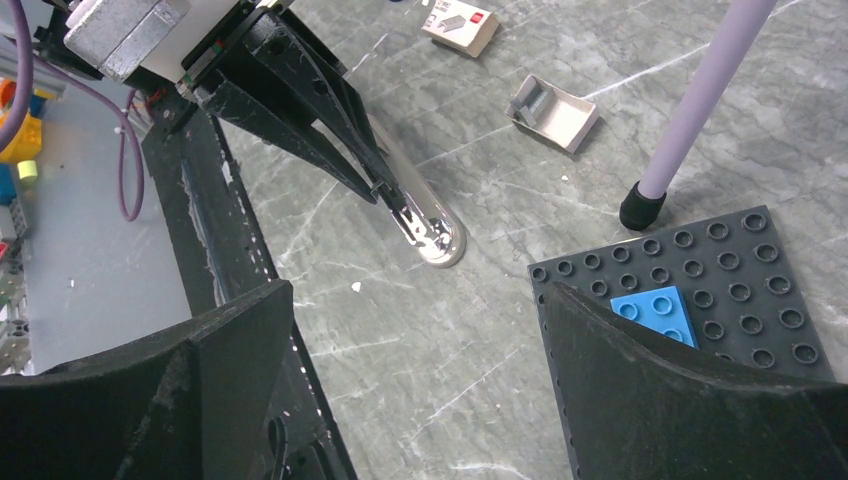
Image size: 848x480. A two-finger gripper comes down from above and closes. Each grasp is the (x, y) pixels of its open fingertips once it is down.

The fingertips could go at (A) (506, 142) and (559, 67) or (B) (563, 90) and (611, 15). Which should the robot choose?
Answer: A

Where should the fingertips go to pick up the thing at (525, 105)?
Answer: [[529, 151], [578, 81]]

